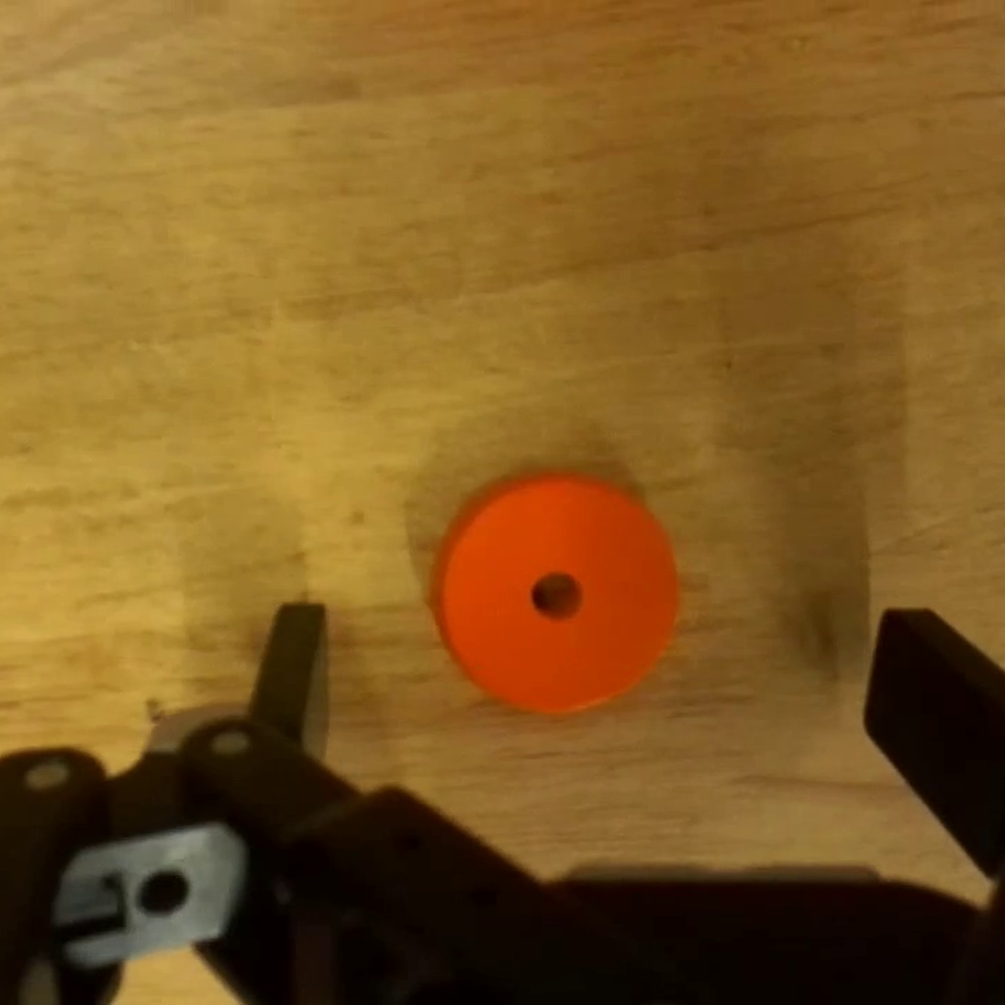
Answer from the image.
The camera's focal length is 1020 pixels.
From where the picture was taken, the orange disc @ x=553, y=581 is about 6 inches away.
